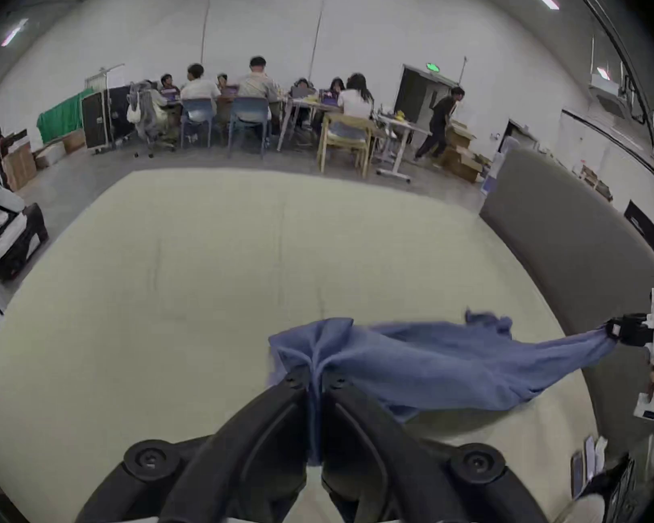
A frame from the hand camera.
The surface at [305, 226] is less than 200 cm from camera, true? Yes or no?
Yes.

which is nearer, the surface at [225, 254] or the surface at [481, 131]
surface at [225, 254]

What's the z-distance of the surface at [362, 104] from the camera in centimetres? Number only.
207.2

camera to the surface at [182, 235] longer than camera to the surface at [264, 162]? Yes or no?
No.

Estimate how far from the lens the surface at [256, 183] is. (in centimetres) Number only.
87.5

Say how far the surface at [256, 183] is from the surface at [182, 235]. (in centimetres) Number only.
42.0

